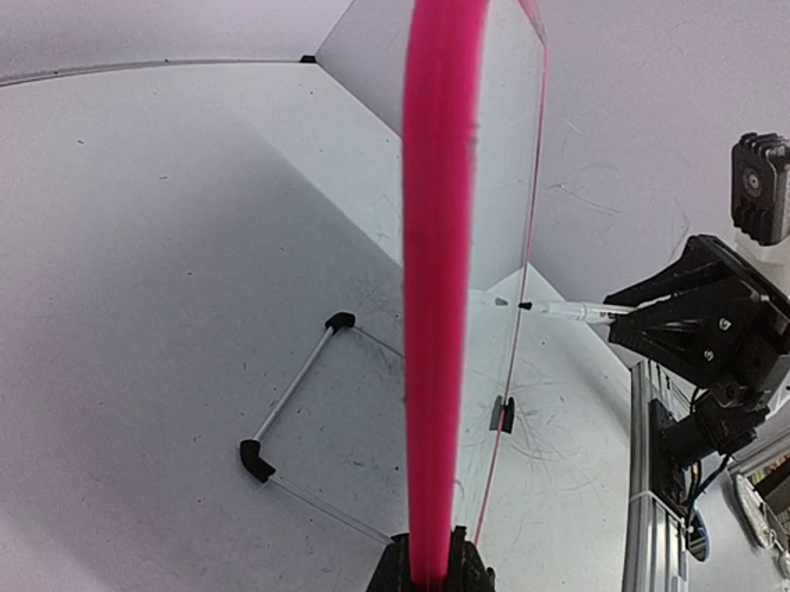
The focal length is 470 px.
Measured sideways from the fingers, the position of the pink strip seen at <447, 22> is 0.1 cm right.
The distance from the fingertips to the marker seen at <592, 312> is 16.7 cm.
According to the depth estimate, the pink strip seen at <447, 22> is 3.6 cm from the camera.
